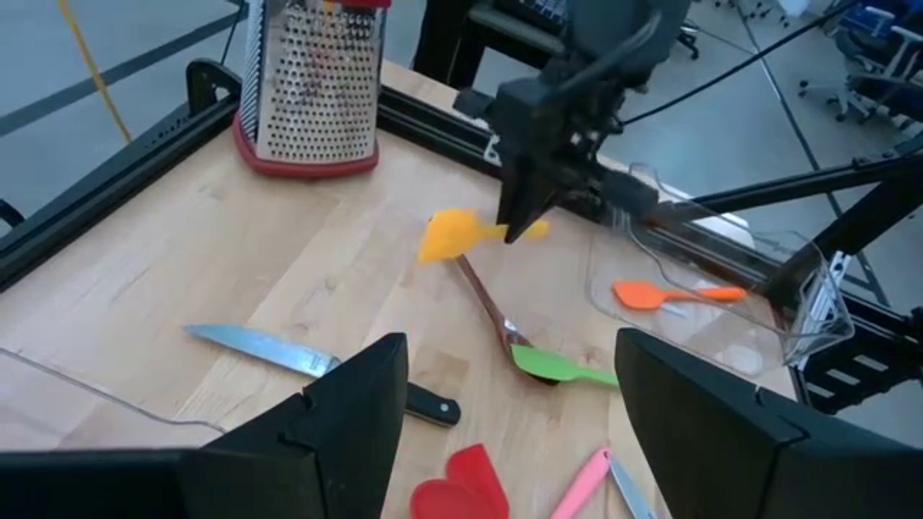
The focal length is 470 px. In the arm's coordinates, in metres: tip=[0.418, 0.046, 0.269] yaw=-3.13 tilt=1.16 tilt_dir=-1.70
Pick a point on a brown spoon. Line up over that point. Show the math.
Brown spoon: at (511, 338)
Spot straight below the gripper: below the picture
Error right in the picture ≈ 0.118 m
Error up in the picture ≈ 0.205 m
Picture right, in the arm's axes = (cos(yaw), sin(yaw)) = (cos(-3.13), sin(-3.13)) = (-1.000, -0.012)
Picture up, in the arm's axes = (-sin(yaw), cos(yaw)) = (0.012, -1.000)
Move = error right × picture right + error up × picture up = 0.118 × (-1.000, -0.012) + 0.205 × (0.012, -1.000) = (-0.116, -0.206) m
New position = tip + move = (0.418, 0.046) + (-0.116, -0.206) = (0.302, -0.160) m
Length of the move = √((-0.116)² + (-0.206)²) = 0.236 m
Lined up to begin with (within 0.02 m)? 0.236 ≥ 0.02, so no
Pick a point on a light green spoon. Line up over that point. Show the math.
Light green spoon: at (540, 362)
Spot straight below the gripper: below the picture
Error right in the picture ≈ 0.142 m
Error up in the picture ≈ 0.177 m
Picture right, in the arm's axes = (cos(yaw), sin(yaw)) = (cos(-3.13), sin(-3.13)) = (-1.000, -0.012)
Picture up, in the arm's axes = (-sin(yaw), cos(yaw)) = (0.012, -1.000)
Move = error right × picture right + error up × picture up = 0.142 × (-1.000, -0.012) + 0.177 × (0.012, -1.000) = (-0.140, -0.179) m
New position = tip + move = (0.418, 0.046) + (-0.140, -0.179) = (0.278, -0.133) m
Length of the move = √((-0.140)² + (-0.179)²) = 0.227 m
Lined up to begin with (within 0.02 m)? 0.227 ≥ 0.02, so no
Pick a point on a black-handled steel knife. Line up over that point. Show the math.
Black-handled steel knife: at (434, 408)
Spot straight below the gripper: below the picture
Error right in the picture ≈ 0.045 m
Error up in the picture ≈ 0.117 m
Picture right, in the arm's axes = (cos(yaw), sin(yaw)) = (cos(-3.13), sin(-3.13)) = (-1.000, -0.012)
Picture up, in the arm's axes = (-sin(yaw), cos(yaw)) = (0.012, -1.000)
Move = error right × picture right + error up × picture up = 0.045 × (-1.000, -0.012) + 0.117 × (0.012, -1.000) = (-0.044, -0.118) m
New position = tip + move = (0.418, 0.046) + (-0.044, -0.118) = (0.374, -0.072) m
Length of the move = √((-0.044)² + (-0.118)²) = 0.126 m
Lined up to begin with (within 0.02 m)? 0.126 ≥ 0.02, so no
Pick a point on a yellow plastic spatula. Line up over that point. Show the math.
Yellow plastic spatula: at (456, 231)
Spot straight below the gripper: below the picture
Error right in the picture ≈ 0.021 m
Error up in the picture ≈ 0.174 m
Picture right, in the arm's axes = (cos(yaw), sin(yaw)) = (cos(-3.13), sin(-3.13)) = (-1.000, -0.012)
Picture up, in the arm's axes = (-sin(yaw), cos(yaw)) = (0.012, -1.000)
Move = error right × picture right + error up × picture up = 0.021 × (-1.000, -0.012) + 0.174 × (0.012, -1.000) = (-0.019, -0.174) m
New position = tip + move = (0.418, 0.046) + (-0.019, -0.174) = (0.399, -0.128) m
Length of the move = √((-0.019)² + (-0.174)²) = 0.175 m
Lined up to begin with (within 0.02 m)? 0.175 ≥ 0.02, so no
